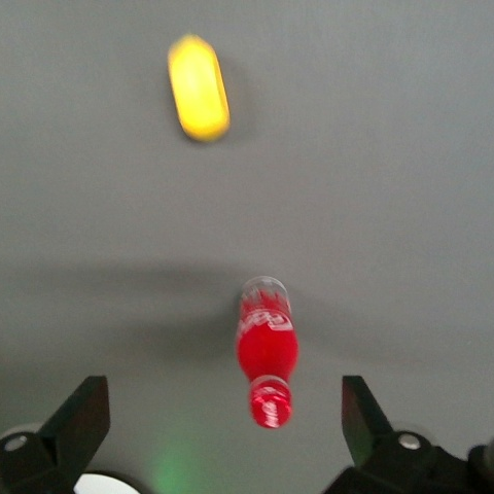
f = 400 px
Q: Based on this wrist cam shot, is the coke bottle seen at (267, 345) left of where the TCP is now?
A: no
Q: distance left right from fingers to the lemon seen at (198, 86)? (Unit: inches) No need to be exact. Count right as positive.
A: -1
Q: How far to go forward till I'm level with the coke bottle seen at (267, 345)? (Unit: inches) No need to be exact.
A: 5
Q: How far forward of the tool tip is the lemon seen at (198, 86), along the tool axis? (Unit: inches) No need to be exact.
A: 7
